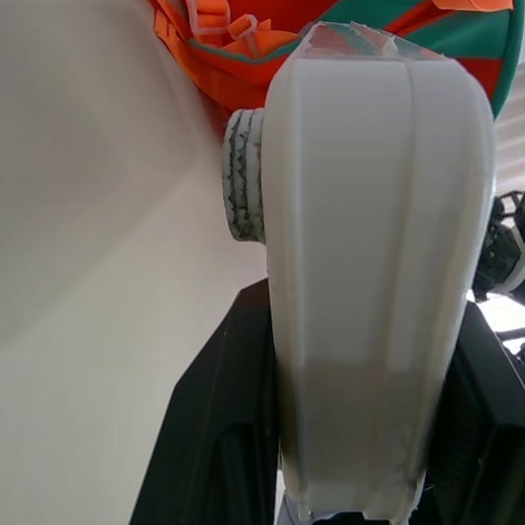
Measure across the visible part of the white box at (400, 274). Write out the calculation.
Real span ≈ 2.6 cm
Edges: (269, 271), (473, 276)
Span in pixels = √((473 - 269)² + (276 - 271)²) = 204 px
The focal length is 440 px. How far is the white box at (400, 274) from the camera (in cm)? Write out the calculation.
Depth = focal length × real span / span in pixels = 440 × 2.6 / 204 = 5.6 cm
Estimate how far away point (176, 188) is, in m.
0.218
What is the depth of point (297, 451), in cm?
6.8
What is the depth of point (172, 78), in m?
0.244
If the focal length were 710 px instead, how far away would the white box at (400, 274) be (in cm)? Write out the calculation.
Depth = focal length × real span / span in pixels = 710 × 2.6 / 204 = 9.0 cm
